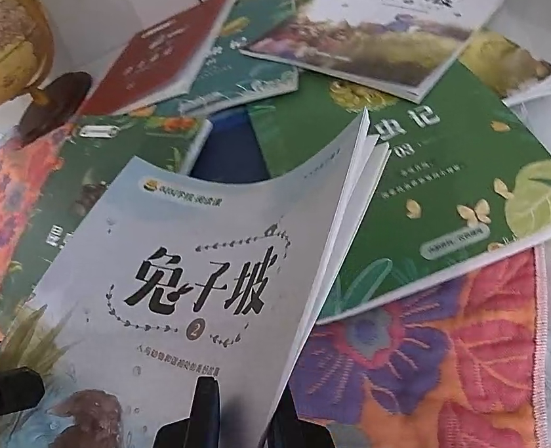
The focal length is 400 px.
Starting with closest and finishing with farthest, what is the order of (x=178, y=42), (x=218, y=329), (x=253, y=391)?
1. (x=253, y=391)
2. (x=218, y=329)
3. (x=178, y=42)

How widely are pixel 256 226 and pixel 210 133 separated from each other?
0.512 ft

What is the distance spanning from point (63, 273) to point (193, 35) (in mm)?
309

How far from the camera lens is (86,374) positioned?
153 millimetres

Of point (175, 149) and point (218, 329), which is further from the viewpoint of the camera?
point (175, 149)

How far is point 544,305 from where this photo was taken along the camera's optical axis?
177 mm

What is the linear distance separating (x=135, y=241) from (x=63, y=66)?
51.5cm

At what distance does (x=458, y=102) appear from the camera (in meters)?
0.240

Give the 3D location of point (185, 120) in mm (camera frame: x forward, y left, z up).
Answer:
(307, 68, 83)

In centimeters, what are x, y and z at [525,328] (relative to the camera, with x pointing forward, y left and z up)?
(17.5, -13.1, -4.8)

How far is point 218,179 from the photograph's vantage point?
0.942ft

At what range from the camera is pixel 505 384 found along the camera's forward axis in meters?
0.165

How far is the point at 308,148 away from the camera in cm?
26.2

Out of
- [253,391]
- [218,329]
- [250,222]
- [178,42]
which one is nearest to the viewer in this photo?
[253,391]

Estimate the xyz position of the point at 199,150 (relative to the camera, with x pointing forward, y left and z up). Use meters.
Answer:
(0.292, 0.055, 0.055)

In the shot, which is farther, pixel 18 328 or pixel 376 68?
pixel 376 68

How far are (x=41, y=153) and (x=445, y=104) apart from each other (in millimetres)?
436

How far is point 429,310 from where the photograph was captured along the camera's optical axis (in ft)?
0.652

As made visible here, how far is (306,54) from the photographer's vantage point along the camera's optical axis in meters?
0.305

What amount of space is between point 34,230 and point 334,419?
30.2cm

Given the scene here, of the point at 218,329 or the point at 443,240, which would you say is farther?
the point at 443,240

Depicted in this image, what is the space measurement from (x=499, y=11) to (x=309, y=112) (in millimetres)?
233

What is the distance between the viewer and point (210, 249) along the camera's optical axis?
0.612 feet
